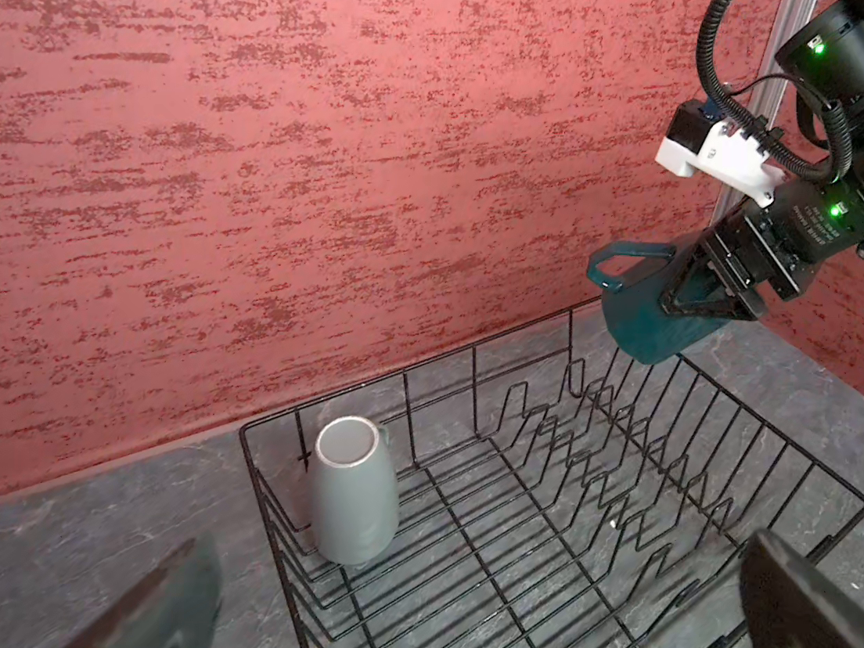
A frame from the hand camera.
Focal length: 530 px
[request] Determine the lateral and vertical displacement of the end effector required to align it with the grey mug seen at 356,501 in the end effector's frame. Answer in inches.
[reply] Left: 4 inches / down: 11 inches
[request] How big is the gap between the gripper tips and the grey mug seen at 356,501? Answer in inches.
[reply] Approximately 15 inches
